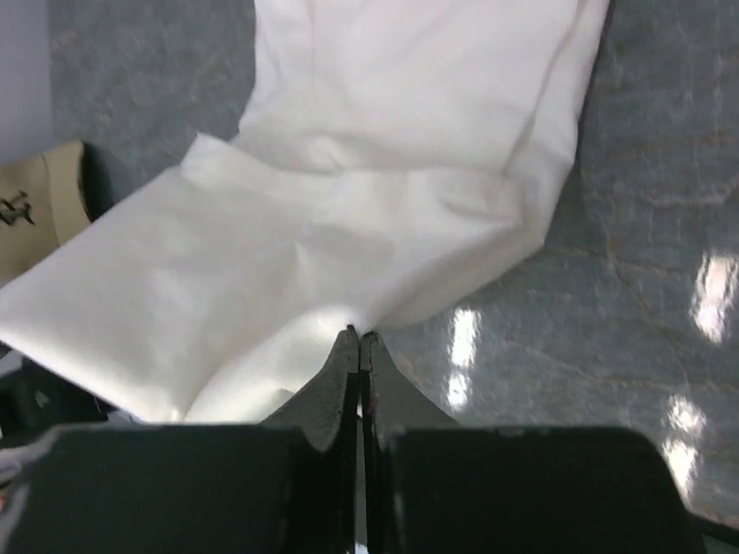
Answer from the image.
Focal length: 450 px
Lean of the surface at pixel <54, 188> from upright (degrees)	79
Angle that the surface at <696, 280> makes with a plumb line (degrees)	90
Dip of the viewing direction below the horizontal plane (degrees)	57
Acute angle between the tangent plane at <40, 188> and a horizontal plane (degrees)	31
